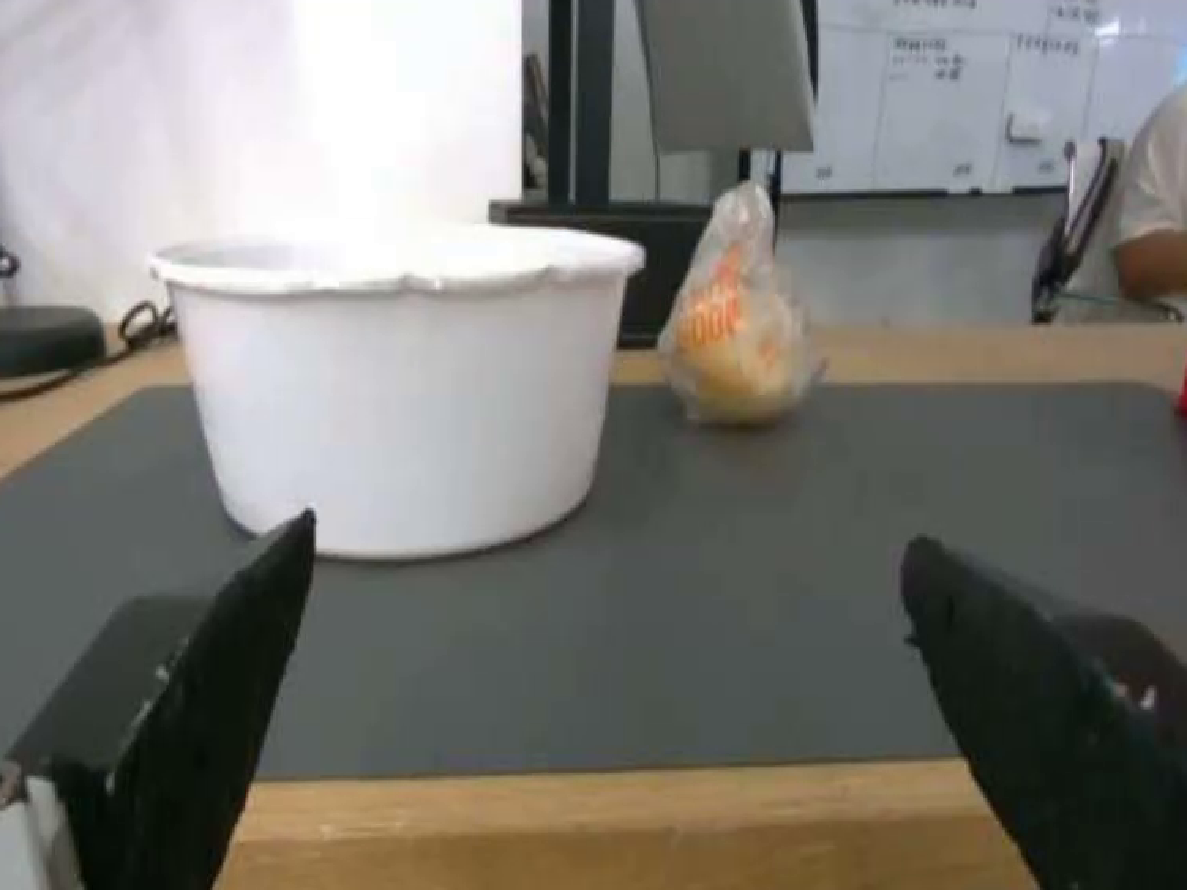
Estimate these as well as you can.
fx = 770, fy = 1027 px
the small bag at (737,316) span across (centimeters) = 8.1
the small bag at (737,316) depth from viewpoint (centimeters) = 45.7
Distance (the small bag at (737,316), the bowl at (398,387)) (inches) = 9.5
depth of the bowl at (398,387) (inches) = 11.8
